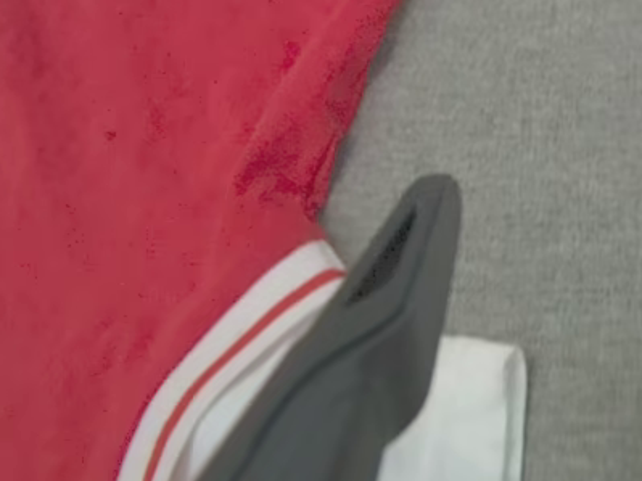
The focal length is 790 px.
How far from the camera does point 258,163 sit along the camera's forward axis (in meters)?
0.227

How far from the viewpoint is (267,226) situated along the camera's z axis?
8.52 inches

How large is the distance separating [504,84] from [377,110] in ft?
0.121

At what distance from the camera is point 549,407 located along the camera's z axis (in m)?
0.173

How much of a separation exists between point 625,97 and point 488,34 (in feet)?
0.163

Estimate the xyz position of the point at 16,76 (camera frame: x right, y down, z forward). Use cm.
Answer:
(-9.5, -5.4, 29.6)

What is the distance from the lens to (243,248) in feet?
0.707

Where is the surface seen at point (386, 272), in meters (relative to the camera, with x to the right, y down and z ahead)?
(0.007, 0.004, 0.094)

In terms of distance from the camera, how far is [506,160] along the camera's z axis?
0.206 m

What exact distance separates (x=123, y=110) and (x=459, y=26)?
0.343 ft

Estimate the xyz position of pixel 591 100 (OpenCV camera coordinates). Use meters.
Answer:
(0.071, -0.038, 0.205)

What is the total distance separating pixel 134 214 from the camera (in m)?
0.242

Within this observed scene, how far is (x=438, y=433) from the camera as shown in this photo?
174mm

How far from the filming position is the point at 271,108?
0.236m

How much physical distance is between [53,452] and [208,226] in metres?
0.062

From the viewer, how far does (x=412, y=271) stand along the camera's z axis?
0.301ft
